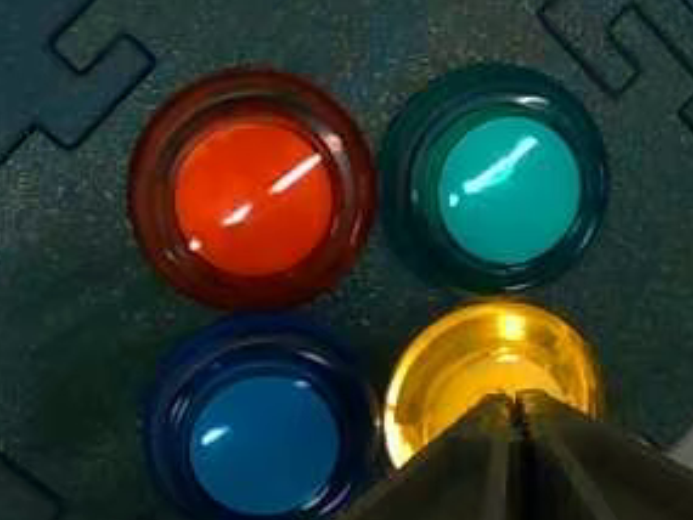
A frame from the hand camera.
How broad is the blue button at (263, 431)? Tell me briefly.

The span of the blue button at (263, 431) from edge to edge is 0.8 inches.

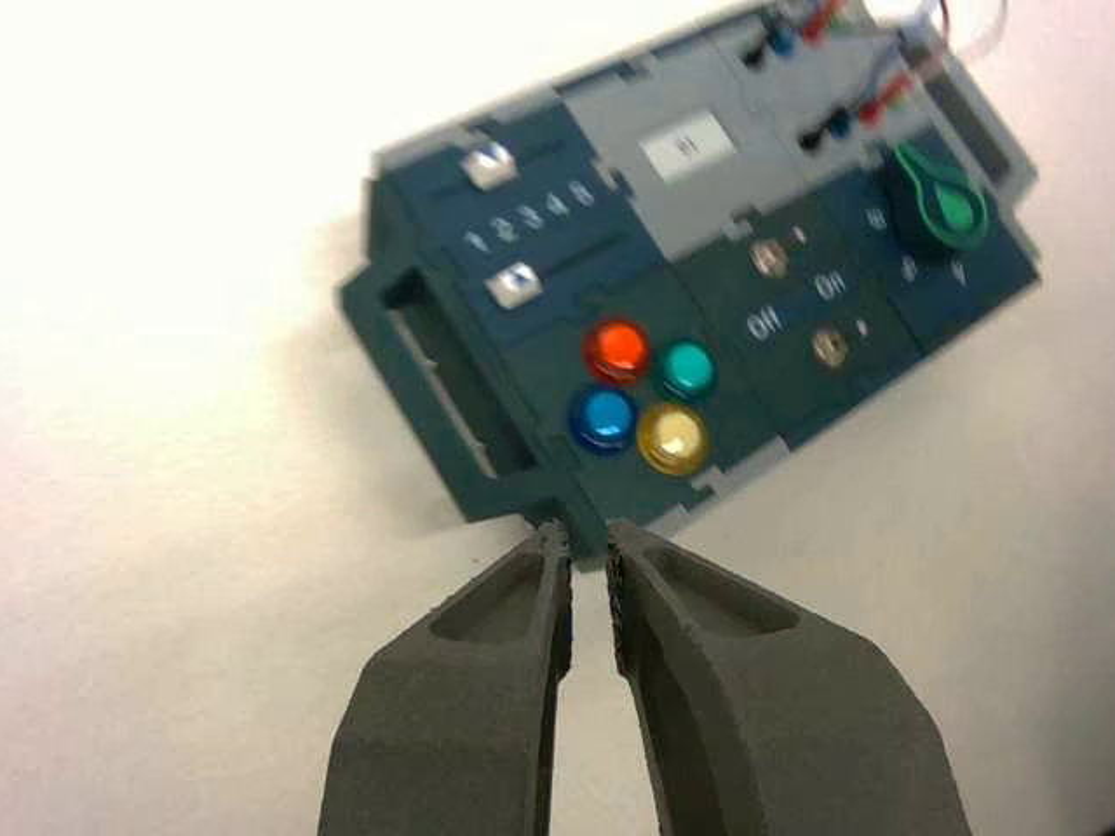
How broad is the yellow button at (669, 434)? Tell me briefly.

The span of the yellow button at (669, 434) from edge to edge is 1.2 inches.

